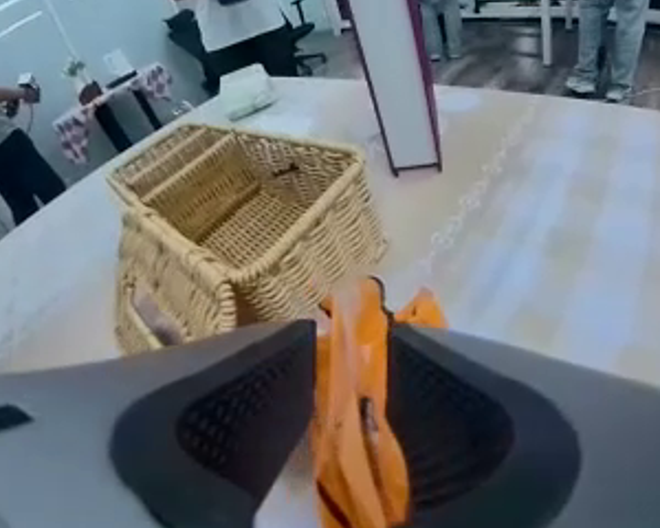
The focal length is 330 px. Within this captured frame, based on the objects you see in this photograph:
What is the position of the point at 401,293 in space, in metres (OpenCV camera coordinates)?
(0.052, 0.023, 0.247)

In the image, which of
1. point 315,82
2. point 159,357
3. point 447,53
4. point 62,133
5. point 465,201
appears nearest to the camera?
point 159,357

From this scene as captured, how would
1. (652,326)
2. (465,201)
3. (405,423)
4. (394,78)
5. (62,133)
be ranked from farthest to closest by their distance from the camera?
(62,133)
(465,201)
(394,78)
(652,326)
(405,423)

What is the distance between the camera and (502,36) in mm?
2259

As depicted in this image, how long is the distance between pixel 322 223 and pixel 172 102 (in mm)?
3310

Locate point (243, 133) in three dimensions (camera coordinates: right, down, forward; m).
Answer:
(-0.089, -0.127, 0.309)

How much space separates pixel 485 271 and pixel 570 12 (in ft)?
10.621

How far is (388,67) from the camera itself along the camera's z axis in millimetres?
240

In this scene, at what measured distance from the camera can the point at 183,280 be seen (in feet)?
0.650

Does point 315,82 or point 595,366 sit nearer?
point 595,366

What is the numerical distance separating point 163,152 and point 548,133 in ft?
1.531

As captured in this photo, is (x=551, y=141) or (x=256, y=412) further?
(x=551, y=141)

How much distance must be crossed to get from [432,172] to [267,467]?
29.3 cm

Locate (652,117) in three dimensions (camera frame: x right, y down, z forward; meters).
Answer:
(0.357, -0.135, 0.245)

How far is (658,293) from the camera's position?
0.549 ft

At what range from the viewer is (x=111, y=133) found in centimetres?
242.9

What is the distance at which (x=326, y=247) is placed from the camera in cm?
21.6

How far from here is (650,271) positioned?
177 mm

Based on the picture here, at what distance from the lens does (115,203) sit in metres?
0.506

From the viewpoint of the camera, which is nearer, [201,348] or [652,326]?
[201,348]

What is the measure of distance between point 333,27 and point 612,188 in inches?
181.51

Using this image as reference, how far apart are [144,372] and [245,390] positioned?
0.024 meters

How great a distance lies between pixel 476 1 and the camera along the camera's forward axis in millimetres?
2503
